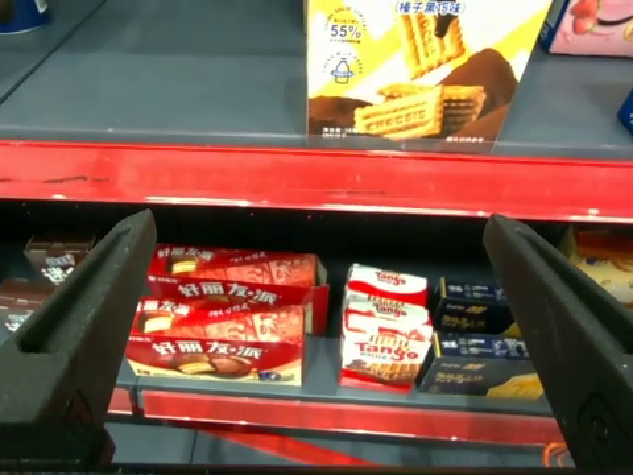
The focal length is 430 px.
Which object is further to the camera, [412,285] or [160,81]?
[412,285]

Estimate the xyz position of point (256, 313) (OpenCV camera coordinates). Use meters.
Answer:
(-0.078, 0.097, 0.546)

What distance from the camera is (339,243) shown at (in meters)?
0.733

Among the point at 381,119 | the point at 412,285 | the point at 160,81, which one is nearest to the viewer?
the point at 381,119

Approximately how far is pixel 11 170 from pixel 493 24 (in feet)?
1.041

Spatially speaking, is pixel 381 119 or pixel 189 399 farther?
pixel 189 399

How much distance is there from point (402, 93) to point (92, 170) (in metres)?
0.210

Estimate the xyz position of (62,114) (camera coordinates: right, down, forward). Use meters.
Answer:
(-0.184, -0.089, 0.299)

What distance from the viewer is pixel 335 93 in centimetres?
25.1

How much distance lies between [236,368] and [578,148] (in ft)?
1.517

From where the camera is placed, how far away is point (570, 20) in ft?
1.160

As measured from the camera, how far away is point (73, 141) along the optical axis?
0.282m

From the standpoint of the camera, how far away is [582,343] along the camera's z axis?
0.282ft

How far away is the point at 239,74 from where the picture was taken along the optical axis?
13.57 inches

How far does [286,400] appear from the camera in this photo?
0.588m

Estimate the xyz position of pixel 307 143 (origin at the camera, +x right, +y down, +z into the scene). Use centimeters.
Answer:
(-0.6, -6.1, 27.7)

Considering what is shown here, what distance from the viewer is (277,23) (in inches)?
16.75

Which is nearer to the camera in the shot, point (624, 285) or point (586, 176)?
point (586, 176)

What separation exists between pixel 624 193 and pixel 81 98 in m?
0.384

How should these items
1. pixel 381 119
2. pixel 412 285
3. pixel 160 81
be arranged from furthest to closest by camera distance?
1. pixel 412 285
2. pixel 160 81
3. pixel 381 119

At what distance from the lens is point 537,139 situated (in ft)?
0.933

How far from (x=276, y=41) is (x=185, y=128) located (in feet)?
0.518

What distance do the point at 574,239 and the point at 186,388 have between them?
0.556 meters
